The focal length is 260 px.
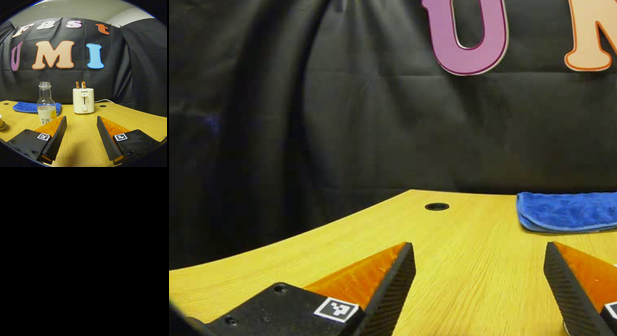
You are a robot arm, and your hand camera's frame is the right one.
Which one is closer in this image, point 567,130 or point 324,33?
point 567,130

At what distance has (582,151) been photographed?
47.9 cm

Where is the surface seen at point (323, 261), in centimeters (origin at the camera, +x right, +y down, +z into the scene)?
(-10.4, 14.5, 33.0)

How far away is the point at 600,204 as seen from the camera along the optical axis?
0.366 metres

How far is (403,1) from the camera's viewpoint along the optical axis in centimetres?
64.6

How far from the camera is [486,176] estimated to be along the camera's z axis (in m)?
0.629

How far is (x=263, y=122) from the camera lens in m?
0.709

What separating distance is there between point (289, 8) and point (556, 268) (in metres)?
0.920

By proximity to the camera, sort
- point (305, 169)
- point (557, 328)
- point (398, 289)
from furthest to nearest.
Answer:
point (305, 169) > point (557, 328) > point (398, 289)

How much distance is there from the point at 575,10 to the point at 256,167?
0.998 meters

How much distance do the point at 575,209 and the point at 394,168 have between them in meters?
0.506

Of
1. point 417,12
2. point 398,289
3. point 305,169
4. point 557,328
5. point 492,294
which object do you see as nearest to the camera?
point 398,289

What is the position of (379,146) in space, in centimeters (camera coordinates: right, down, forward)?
(-4.2, -7.0, 76.6)

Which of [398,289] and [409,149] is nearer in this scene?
[398,289]

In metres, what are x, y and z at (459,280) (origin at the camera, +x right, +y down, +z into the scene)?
(0.065, 0.149, 0.269)

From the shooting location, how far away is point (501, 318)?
0.184 metres

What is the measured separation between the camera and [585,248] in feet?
0.893

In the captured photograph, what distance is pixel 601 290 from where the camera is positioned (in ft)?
0.221

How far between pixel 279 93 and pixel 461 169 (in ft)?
1.978

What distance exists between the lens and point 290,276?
0.282 meters

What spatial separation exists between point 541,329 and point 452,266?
0.156m

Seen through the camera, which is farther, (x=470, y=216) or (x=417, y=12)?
(x=417, y=12)

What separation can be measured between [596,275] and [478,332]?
0.468 feet
